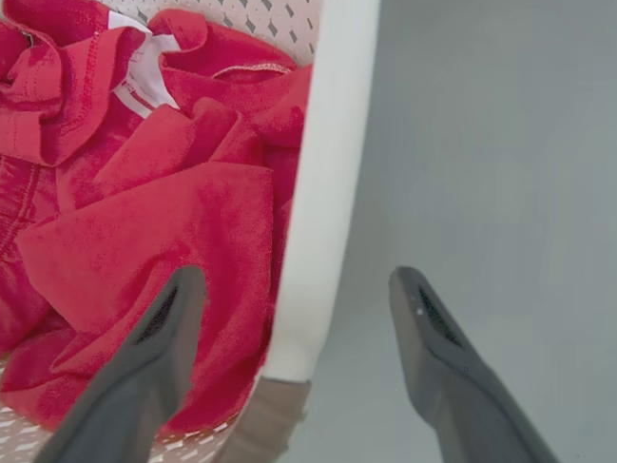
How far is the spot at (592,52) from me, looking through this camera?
It's roughly 162 mm from the lens.

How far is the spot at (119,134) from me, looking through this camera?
It's roughly 184 mm from the lens.

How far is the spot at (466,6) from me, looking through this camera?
It's roughly 179 mm from the lens.

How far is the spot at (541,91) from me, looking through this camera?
It's roughly 164 mm from the lens.

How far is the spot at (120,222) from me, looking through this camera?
It's roughly 135 mm from the lens.

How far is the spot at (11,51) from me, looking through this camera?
It's roughly 196 mm from the lens.

